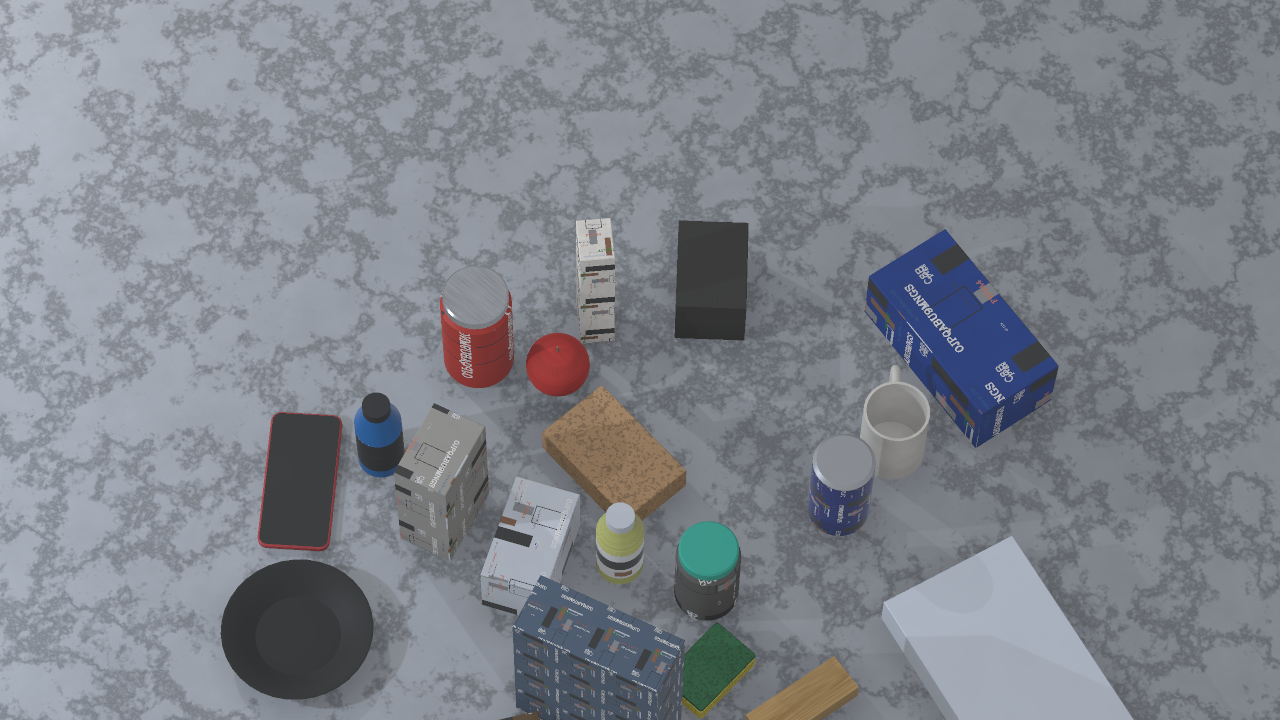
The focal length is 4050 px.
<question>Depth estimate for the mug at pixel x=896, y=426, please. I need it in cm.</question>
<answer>Close to 437 cm.</answer>
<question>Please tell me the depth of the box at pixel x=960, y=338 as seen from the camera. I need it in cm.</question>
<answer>It's roughly 433 cm from the lens.</answer>
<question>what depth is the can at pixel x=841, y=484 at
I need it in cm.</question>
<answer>It's roughly 421 cm from the lens.</answer>
